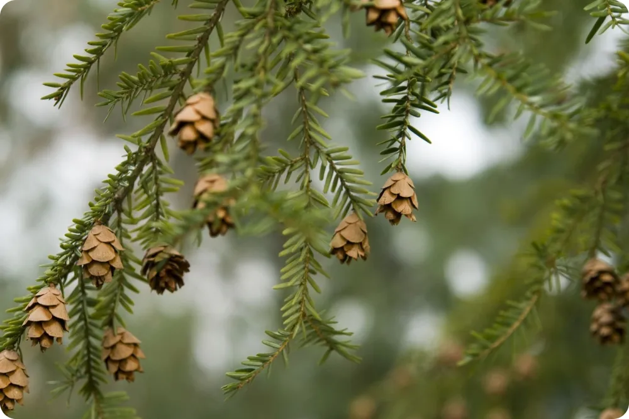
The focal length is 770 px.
**Find the depth of the pine cone @ 46,318. Answer in millimeters. Digits only.**
225

**The point at 149,207 or the point at 211,218: which one is nearer the camera?**
point at 211,218

**Find the distance between the point at 133,0 and the camera. Answer in millimeters. Digits only.**
236

**Estimate the camera's range to the point at 542,78. Answer in millimeters. Digits only.**
226

